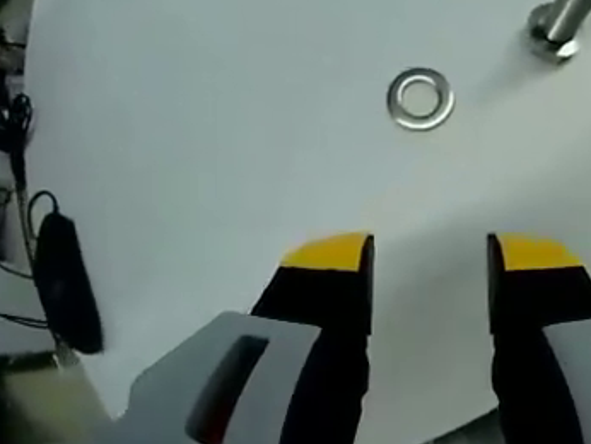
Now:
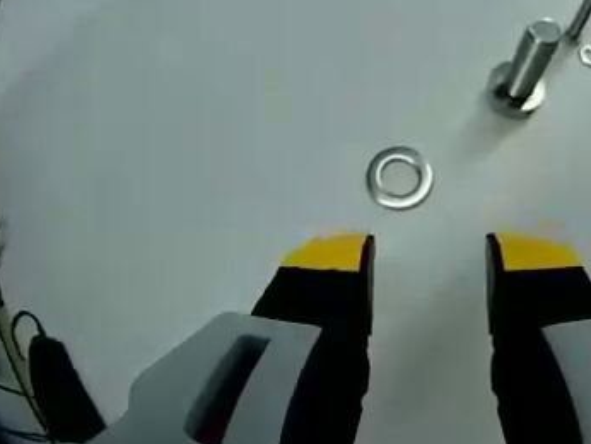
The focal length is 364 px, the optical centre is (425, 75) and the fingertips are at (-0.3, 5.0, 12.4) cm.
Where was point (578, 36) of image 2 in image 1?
out of view
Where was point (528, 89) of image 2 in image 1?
[567, 35]
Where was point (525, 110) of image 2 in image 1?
[560, 55]
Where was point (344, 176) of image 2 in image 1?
[367, 90]
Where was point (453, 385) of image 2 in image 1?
[456, 330]
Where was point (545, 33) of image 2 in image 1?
out of view
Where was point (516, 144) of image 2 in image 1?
[547, 87]
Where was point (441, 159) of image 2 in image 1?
[465, 87]
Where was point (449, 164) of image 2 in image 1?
[473, 93]
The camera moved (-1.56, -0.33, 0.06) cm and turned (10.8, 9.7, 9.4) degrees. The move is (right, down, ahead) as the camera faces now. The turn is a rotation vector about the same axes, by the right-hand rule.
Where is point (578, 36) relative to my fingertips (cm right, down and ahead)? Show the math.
Same point in image 1: out of view, so can't triangulate
Depth ≈ 25.5 cm
Right of the camera ≈ 11.5 cm
Down from the camera ≈ -2.9 cm
Offset = (right, down, depth) − fingertips = (11.5, -2.9, 25.5) − (-0.3, 5.0, 12.4) = (11.8, -7.9, 13.1) cm
Would the fingertips close on that exact spot? no
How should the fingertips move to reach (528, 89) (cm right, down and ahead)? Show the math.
Same point in image 1: (567, 35)
Lens distortion: too large to triangulate
Depth ≈ 20.5 cm
Right of the camera ≈ 6.0 cm
Down from the camera ≈ 0.8 cm
Offset = (right, down, depth) − fingertips = (6.0, 0.8, 20.5) − (-0.3, 5.0, 12.4) = (6.3, -4.2, 8.1) cm
Would the fingertips close on that exact spot? no
